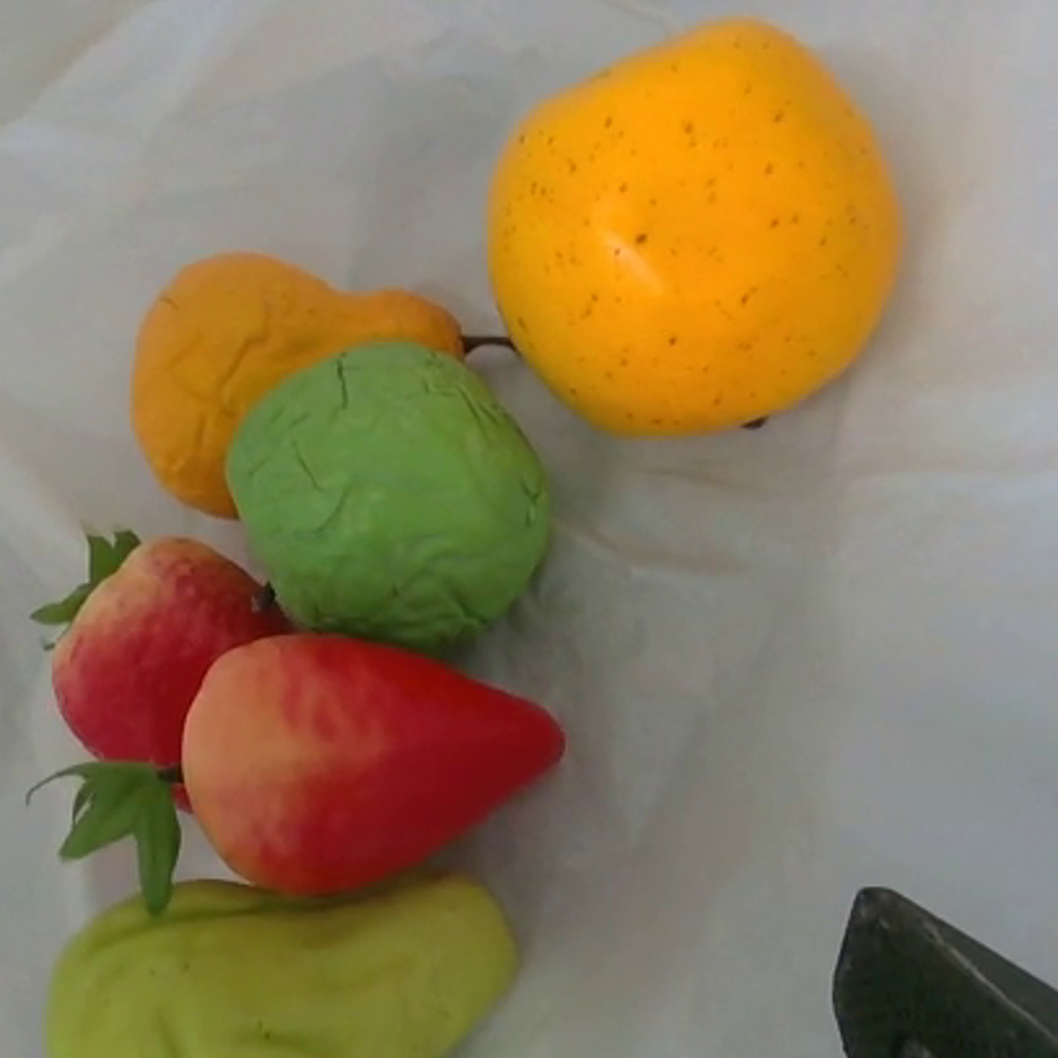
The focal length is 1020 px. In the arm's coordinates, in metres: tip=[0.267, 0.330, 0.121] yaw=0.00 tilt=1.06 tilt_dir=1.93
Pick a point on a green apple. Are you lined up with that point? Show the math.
Green apple: pixel (390, 491)
Spot straight below the gripper: (744, 1031)
Gap right in the picture ≈ -0.037 m
Gap up in the picture ≈ 0.093 m
Picture right, in the arm's axes = (cos(yaw), sin(yaw)) = (cos(0.00), sin(0.00)) = (1.000, 0.000)
Picture up, in the arm's axes = (-sin(yaw), cos(yaw)) = (0.000, 1.000)
Move = gap right * picture right + gap up * picture up = -0.037 * (1.000, 0.000) + 0.093 * (0.000, 1.000) = (-0.037, 0.093) m
Goal = tip + move = (0.267, 0.330) + (-0.037, 0.093) = (0.230, 0.423) m
Distance to move = sqrt((-0.037)^2 + 0.093^2) = 0.100 m
Lined up (within 0.02 m)? 0.100 >= 0.02, so no
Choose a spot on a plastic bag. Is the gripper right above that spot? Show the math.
Plastic bag: pixel (1007, 602)
Spot straight below the gripper: (744, 1031)
Gap right in the picture ≈ 0.058 m
Gap up in the picture ≈ 0.068 m
Picture right, in the arm's axes = (cos(yaw), sin(yaw)) = (cos(0.00), sin(0.00)) = (1.000, 0.000)
Picture up, in the arm's axes = (-sin(yaw), cos(yaw)) = (0.000, 1.000)
Move = gap right * picture right + gap up * picture up = 0.058 * (1.000, 0.000) + 0.068 * (0.000, 1.000) = (0.058, 0.068) m
Goal = tip + move = (0.267, 0.330) + (0.058, 0.068) = (0.325, 0.398) m
Distance to move = sqrt(0.058^2 + 0.068^2) = 0.089 m
Lined up (within 0.02 m)? 0.089 >= 0.02, so no
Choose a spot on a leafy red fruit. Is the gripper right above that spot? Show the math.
Leafy red fruit: pixel (146, 649)
Spot straight below the gripper: (744, 1031)
Gap right in the picture ≈ -0.109 m
Gap up in the picture ≈ 0.081 m
Picture right, in the arm's axes = (cos(yaw), sin(yaw)) = (cos(0.00), sin(0.00)) = (1.000, 0.000)
Picture up, in the arm's axes = (-sin(yaw), cos(yaw)) = (0.000, 1.000)
Move = gap right * picture right + gap up * picture up = -0.109 * (1.000, 0.000) + 0.081 * (0.000, 1.000) = (-0.109, 0.081) m
Goal = tip + move = (0.267, 0.330) + (-0.109, 0.081) = (0.158, 0.411) m
Distance to move = sqrt((-0.109)^2 + 0.081^2) = 0.136 m
Lined up (within 0.02 m)? 0.136 >= 0.02, so no
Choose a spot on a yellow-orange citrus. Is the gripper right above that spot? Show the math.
Yellow-orange citrus: pixel (691, 226)
Spot straight below the gripper: (744, 1031)
Gap right in the picture ≈ 0.029 m (measured in the arm's xy plane; from this camera angle, the point appears left of the landing spot)
Gap up in the picture ≈ 0.119 m
Picture right, in the arm's axes = (cos(yaw), sin(yaw)) = (cos(0.00), sin(0.00)) = (1.000, 0.000)
Picture up, in the arm's axes = (-sin(yaw), cos(yaw)) = (0.000, 1.000)
Move = gap right * picture right + gap up * picture up = 0.029 * (1.000, 0.000) + 0.119 * (0.000, 1.000) = (0.029, 0.119) m
Goal = tip + move = (0.267, 0.330) + (0.029, 0.119) = (0.296, 0.449) m
Distance to move = sqrt(0.029^2 + 0.119^2) = 0.122 m
Lined up (within 0.02 m)? 0.122 >= 0.02, so no
